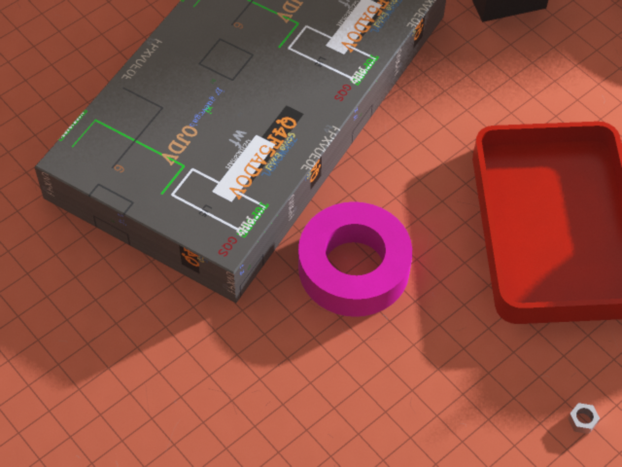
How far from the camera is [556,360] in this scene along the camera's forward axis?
0.670m

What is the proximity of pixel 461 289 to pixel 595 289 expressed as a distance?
2.81 inches

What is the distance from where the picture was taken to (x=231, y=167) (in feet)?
2.272

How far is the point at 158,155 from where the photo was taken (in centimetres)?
69.6

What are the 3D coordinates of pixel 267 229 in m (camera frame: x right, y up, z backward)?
(-0.023, 0.002, -0.674)

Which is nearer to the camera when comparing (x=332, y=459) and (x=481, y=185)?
(x=332, y=459)

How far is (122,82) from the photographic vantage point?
0.722 meters

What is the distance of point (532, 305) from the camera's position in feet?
2.189

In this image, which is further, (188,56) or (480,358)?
(188,56)

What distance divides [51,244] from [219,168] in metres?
0.101

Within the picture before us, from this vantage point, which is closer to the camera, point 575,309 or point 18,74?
point 575,309

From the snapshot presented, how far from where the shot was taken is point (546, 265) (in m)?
0.697

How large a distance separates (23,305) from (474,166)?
26.0 cm

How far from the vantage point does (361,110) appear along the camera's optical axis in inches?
28.59

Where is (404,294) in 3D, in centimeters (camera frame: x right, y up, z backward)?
(5.0, -3.2, -69.0)

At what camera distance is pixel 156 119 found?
70.9 centimetres

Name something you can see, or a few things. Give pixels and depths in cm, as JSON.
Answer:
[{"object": "tray", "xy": [552, 220], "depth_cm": 71.2}, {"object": "nut", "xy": [578, 424], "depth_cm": 64.4}]

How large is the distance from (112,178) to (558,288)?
24.5 cm
